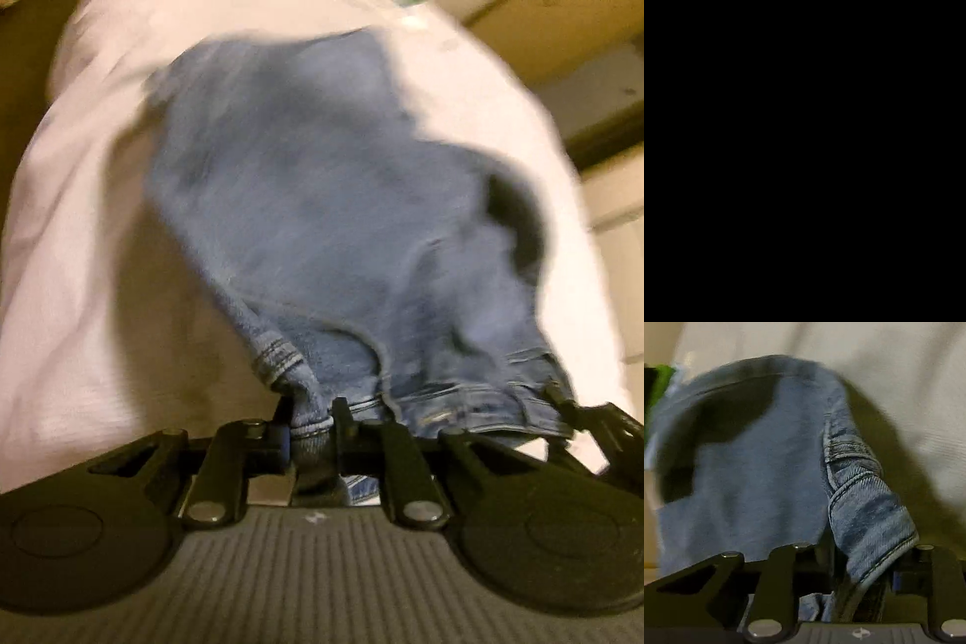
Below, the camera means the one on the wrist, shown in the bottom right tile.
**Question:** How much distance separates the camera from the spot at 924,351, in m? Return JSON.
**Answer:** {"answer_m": 0.144}

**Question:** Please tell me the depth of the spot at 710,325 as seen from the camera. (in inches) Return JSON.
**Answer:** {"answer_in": 21.3}

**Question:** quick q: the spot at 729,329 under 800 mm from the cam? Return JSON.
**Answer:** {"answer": true}

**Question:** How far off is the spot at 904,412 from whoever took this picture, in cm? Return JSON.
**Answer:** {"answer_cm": 15.8}

